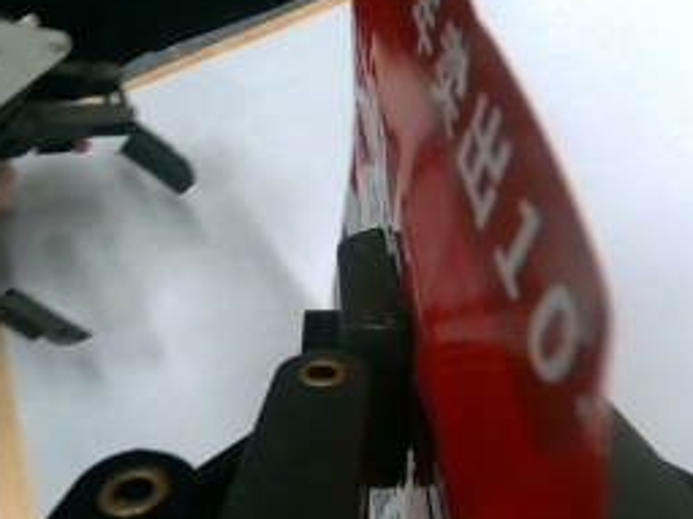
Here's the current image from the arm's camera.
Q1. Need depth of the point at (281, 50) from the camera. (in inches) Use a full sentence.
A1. The camera is separated from the point at (281, 50) by 15.8 inches.

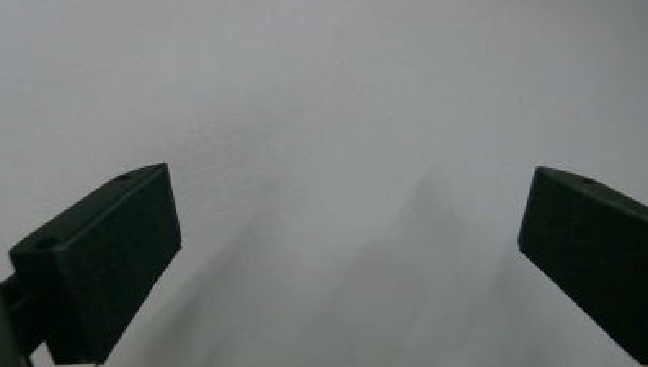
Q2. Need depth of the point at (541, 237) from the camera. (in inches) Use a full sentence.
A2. The camera is separated from the point at (541, 237) by 3.3 inches.

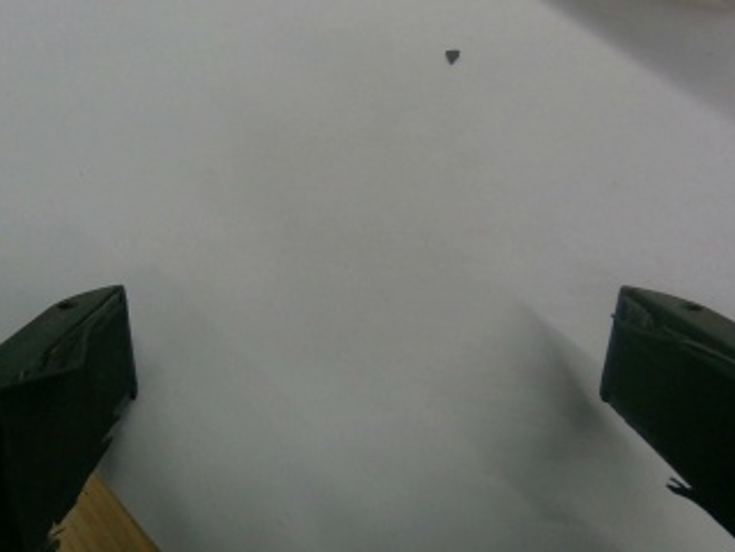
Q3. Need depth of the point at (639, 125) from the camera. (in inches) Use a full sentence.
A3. The camera is separated from the point at (639, 125) by 5.3 inches.

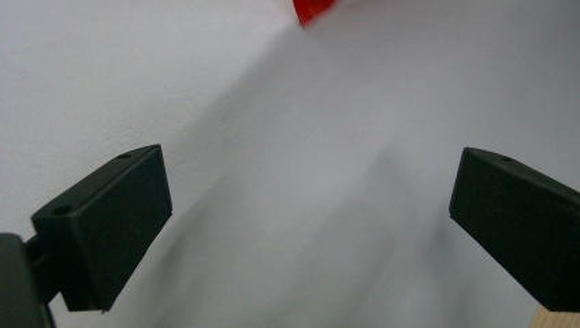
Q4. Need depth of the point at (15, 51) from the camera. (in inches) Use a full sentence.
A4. The camera is separated from the point at (15, 51) by 5.6 inches.

